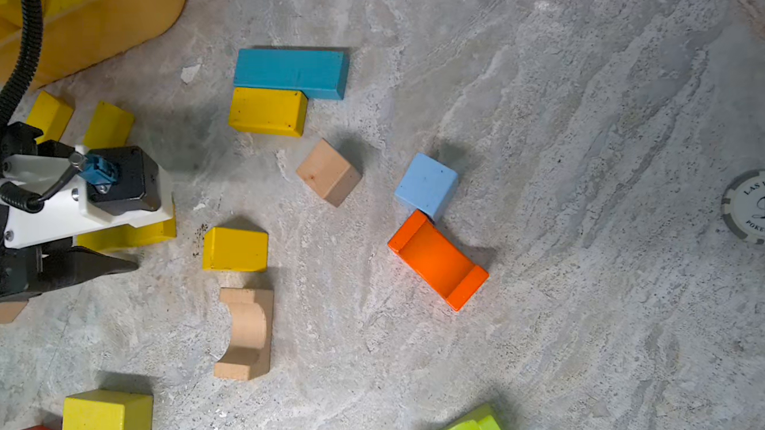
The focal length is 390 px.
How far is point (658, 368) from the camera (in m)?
0.237
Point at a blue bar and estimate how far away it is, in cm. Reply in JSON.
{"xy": [290, 71], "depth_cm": 29.9}
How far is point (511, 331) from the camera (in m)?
0.258
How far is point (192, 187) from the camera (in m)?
0.326
